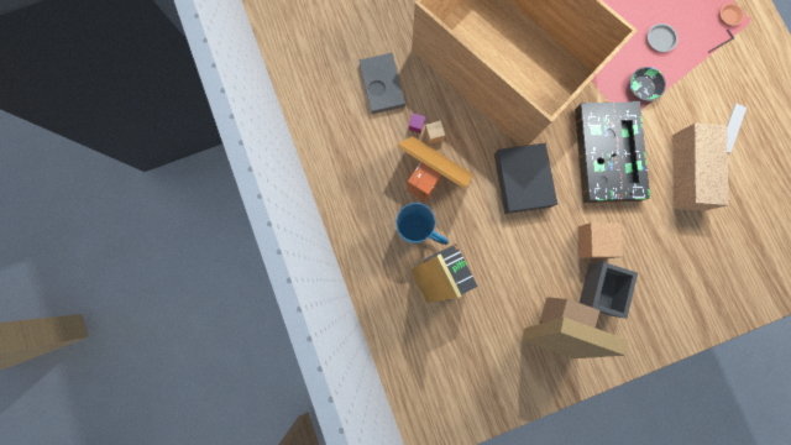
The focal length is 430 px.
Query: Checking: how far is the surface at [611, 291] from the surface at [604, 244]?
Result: 111 mm.
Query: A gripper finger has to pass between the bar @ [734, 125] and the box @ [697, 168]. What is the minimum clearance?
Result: 34 mm.
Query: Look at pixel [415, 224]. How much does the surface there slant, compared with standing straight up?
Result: 90°.
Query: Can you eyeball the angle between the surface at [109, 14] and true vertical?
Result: 0°.
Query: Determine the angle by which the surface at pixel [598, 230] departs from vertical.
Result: 90°.
